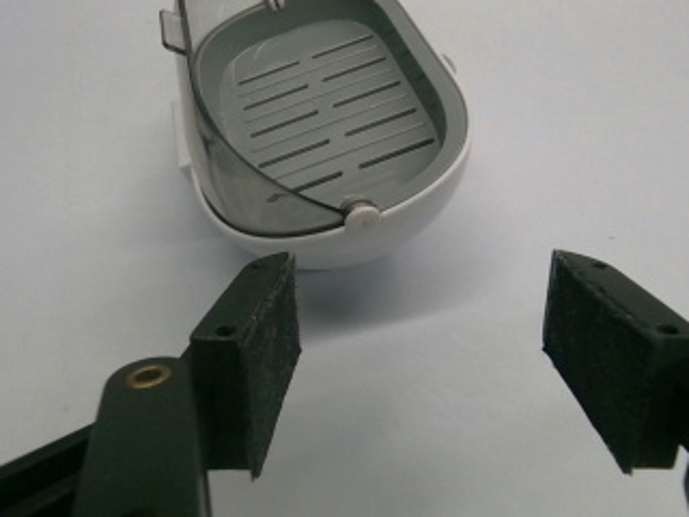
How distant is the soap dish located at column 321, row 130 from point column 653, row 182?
Estimated: 15.9 cm.
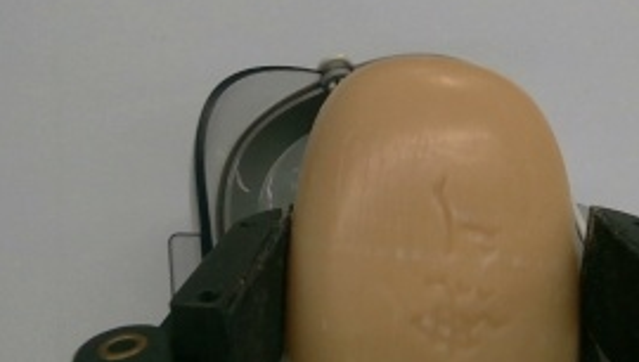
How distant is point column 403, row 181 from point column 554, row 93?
Estimated: 15.1 cm.
